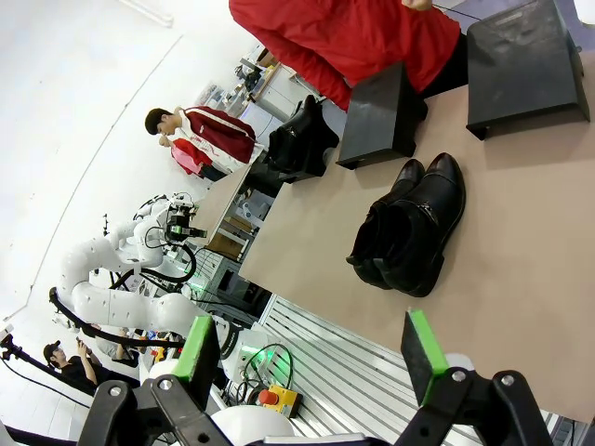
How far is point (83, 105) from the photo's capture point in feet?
12.611

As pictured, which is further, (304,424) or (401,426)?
(304,424)

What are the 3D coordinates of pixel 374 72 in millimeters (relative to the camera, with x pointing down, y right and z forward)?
(-426, 207, 834)

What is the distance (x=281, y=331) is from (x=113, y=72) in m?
4.728

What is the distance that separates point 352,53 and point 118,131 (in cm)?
437.4

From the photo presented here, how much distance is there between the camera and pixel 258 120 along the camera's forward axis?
4.422m

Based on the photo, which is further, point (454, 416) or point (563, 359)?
point (563, 359)

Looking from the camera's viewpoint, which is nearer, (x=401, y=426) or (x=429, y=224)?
(x=429, y=224)

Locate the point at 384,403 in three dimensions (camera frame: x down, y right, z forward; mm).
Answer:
(348, 172, 596)

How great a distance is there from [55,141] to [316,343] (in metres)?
4.666

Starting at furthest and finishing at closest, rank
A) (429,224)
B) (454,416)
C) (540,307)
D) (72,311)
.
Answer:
1. (72,311)
2. (429,224)
3. (540,307)
4. (454,416)

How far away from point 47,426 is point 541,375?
3.267 metres

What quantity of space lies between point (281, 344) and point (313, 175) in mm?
543

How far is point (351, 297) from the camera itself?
2.115 ft

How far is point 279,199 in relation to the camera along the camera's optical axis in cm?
128.8

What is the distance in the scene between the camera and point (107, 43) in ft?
12.711

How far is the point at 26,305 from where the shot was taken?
3.500 meters

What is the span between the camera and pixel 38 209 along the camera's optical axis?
3607 millimetres

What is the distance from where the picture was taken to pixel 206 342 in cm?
12.0

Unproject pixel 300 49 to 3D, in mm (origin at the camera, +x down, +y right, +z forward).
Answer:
(-514, 7, 870)

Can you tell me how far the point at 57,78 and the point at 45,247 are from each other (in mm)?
2416

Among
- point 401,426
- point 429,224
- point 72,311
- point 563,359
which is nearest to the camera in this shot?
point 563,359

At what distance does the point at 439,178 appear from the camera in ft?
1.747
